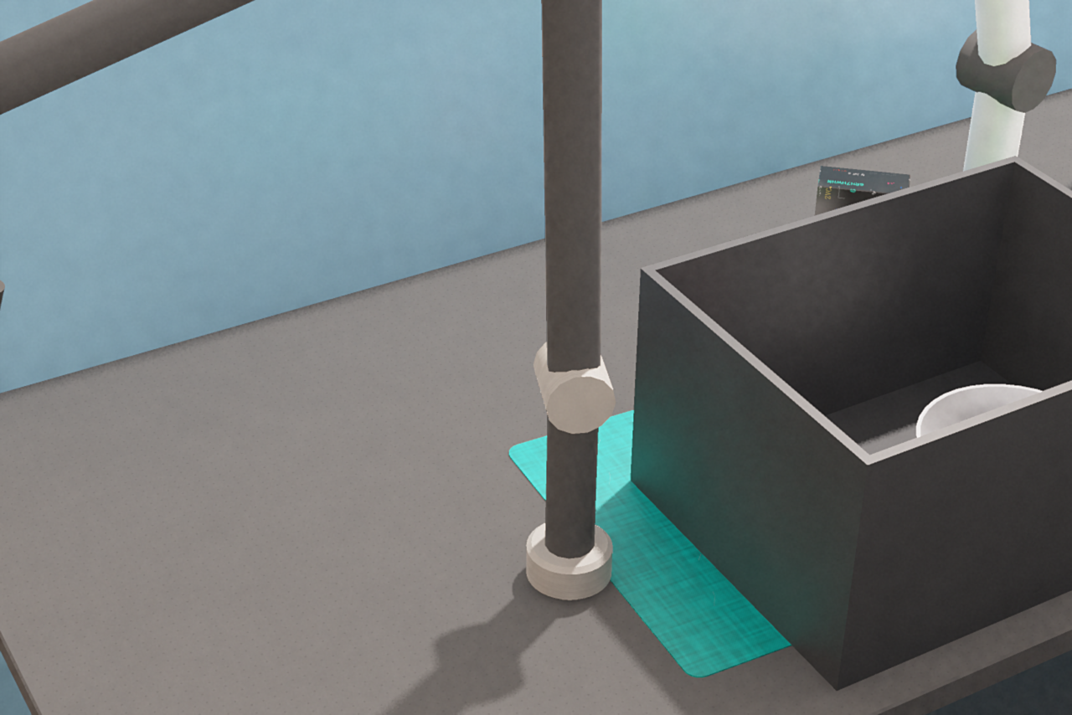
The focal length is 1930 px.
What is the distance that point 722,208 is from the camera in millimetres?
2101

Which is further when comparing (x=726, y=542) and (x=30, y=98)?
(x=726, y=542)

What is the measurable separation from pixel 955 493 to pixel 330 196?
724 mm

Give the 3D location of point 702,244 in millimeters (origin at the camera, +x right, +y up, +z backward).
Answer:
(175, 120, -2040)

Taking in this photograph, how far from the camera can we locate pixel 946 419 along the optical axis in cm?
170.8

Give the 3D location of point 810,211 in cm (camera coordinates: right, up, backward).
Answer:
(29.8, 15.9, -209.9)

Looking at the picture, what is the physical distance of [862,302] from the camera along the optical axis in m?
1.727

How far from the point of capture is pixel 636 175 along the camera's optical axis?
206.6 centimetres

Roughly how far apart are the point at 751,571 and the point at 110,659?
1.681 feet

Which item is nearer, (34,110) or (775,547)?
(775,547)

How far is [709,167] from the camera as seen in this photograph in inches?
83.27

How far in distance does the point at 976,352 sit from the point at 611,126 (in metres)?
0.448

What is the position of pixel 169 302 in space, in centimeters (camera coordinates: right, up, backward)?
(-35.0, 5.2, -184.8)

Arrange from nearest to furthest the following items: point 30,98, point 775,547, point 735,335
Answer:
point 30,98
point 775,547
point 735,335

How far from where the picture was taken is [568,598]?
5.138ft

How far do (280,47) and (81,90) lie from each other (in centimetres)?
18.9

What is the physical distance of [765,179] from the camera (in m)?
2.156

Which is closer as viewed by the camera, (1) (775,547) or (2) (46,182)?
(1) (775,547)

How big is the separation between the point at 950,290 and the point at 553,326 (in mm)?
502

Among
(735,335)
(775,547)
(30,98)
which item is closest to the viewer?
(30,98)

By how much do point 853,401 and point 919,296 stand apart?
11.4cm

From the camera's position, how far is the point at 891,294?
5.715 feet

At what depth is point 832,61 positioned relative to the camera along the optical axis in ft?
6.978
